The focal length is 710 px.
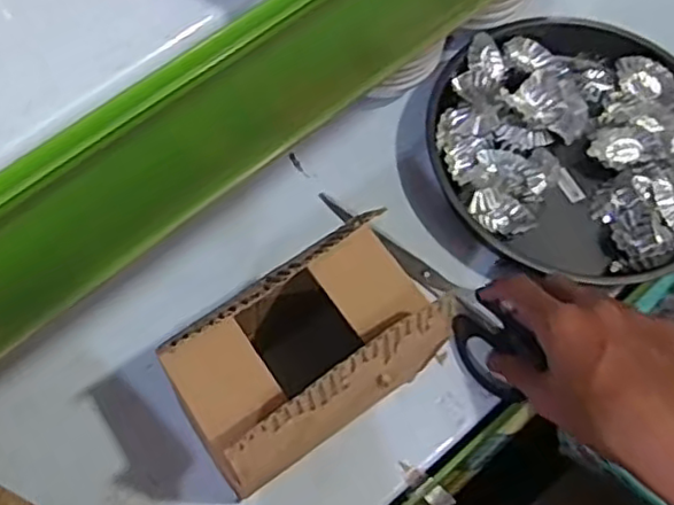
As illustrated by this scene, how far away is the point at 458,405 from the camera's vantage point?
18.53 inches

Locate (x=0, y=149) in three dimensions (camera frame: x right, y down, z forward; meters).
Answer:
(-0.058, -0.018, 0.117)

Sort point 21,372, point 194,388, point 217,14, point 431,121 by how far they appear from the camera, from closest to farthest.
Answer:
point 217,14
point 194,388
point 21,372
point 431,121

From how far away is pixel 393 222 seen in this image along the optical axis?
1.731 ft

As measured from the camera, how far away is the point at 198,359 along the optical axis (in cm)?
34.7

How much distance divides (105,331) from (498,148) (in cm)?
32.0

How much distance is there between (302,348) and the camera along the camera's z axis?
0.469 meters

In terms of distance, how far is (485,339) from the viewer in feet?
1.614

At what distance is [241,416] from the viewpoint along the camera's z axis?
1.109ft

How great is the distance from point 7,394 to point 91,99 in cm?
38.8

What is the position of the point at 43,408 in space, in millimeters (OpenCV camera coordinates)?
(-195, 103, 447)

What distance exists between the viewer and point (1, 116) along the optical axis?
0.121 m

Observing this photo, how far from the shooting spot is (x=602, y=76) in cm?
57.7

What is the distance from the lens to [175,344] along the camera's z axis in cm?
35.2

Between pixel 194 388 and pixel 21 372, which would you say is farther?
pixel 21 372

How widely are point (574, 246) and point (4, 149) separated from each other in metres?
0.468

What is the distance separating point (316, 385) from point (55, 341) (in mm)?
241

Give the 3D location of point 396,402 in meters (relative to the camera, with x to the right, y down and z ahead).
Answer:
(0.037, 0.098, 0.465)

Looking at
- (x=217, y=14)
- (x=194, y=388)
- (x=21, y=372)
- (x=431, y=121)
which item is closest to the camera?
(x=217, y=14)

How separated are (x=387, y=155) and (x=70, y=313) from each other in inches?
10.26

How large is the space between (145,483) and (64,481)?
2.02 inches

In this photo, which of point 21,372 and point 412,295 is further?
point 21,372
